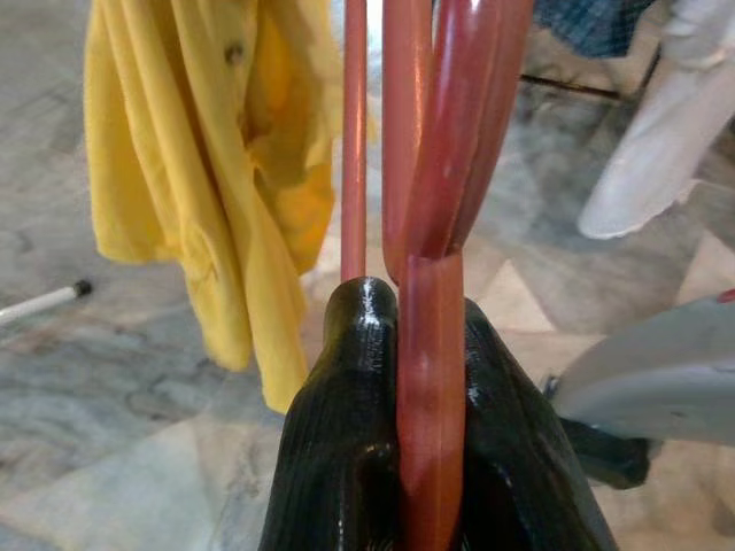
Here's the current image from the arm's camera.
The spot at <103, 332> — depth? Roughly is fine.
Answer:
around 82 cm
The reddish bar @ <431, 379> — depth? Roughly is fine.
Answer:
around 6 cm
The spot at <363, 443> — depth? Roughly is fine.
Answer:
around 6 cm
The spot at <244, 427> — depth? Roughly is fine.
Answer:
around 74 cm
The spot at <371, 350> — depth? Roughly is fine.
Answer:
around 7 cm
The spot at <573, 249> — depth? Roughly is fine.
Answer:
around 97 cm
